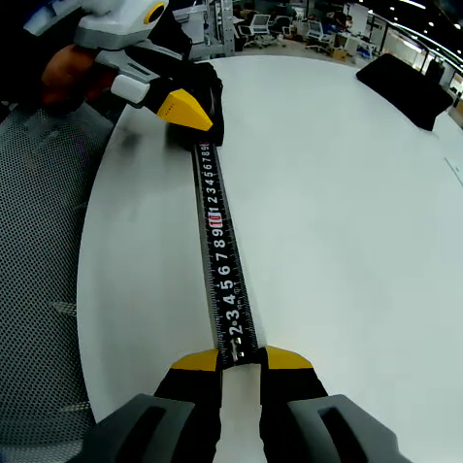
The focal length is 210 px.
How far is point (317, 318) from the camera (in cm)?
12.8
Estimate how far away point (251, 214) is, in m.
0.158
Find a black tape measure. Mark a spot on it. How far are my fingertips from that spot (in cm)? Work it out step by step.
Where the fingertips would meet: pixel (249, 340), depth ≈ 12.5 cm
Black tape measure: pixel (230, 308), depth ≈ 11.6 cm
Ahead = object depth - fingertip depth = 11.6 - 12.5 = -0.9 cm
Right of the fingertips ≈ -1.1 cm
Down from the fingertips ≈ -2.6 cm
Straight-line distance = √(ahead² + right² + down²) = √((-0.9)² + (-1.1)² + (-2.6)²) = 3.0 cm
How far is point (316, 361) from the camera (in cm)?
11.7
